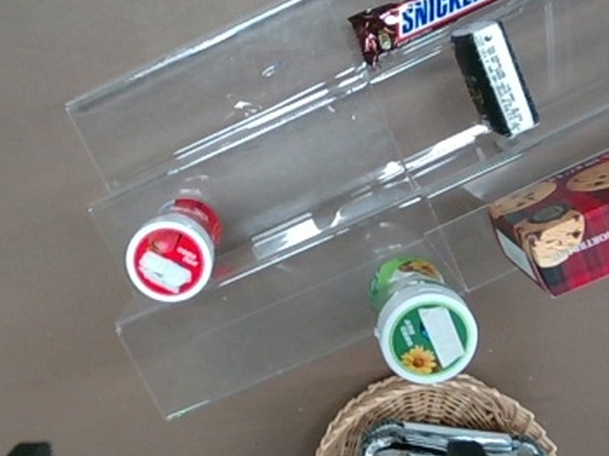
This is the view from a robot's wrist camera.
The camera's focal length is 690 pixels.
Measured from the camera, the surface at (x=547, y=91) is 56.3 cm away.
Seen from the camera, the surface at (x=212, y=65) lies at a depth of 55.0 cm.
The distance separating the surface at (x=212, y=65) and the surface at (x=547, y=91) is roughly 27.4 cm.
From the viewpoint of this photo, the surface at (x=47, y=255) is 59.6 cm away.
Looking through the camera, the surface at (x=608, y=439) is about 64.2 cm away.
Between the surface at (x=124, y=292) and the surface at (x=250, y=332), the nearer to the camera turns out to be the surface at (x=250, y=332).
